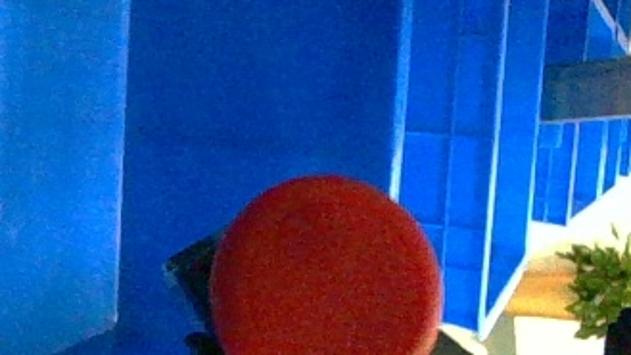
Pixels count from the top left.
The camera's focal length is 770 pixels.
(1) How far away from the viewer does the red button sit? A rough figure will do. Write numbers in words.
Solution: Eleven centimetres.
